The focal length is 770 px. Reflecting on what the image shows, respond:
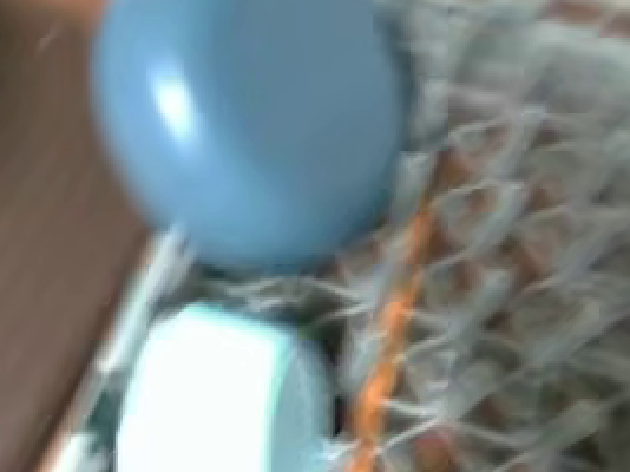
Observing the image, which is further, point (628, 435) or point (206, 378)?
point (628, 435)

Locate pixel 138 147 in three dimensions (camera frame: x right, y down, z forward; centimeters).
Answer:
(-8.1, -4.1, 34.4)

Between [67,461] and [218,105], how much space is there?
174 millimetres

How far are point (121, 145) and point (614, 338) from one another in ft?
0.98

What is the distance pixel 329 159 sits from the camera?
0.39 metres

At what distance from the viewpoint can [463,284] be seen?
1.526ft

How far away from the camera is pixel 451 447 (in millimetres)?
422

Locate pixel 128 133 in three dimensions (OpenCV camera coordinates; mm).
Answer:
(-85, -47, 343)

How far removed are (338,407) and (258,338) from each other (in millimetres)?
109

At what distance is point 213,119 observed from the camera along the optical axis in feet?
1.11

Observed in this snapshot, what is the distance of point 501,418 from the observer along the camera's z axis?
0.43 m

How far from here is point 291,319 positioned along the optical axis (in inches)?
17.60

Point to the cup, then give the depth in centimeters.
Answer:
(215, 444), 30.2 centimeters

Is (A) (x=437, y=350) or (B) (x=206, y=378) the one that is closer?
(B) (x=206, y=378)

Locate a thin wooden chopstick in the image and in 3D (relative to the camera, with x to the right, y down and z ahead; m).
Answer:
[392,348], at (0.043, 0.062, 0.442)

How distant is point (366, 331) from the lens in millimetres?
445

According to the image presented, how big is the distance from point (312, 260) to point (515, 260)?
140mm

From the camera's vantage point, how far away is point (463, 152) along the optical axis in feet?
1.66

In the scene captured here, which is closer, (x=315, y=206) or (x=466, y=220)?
(x=315, y=206)
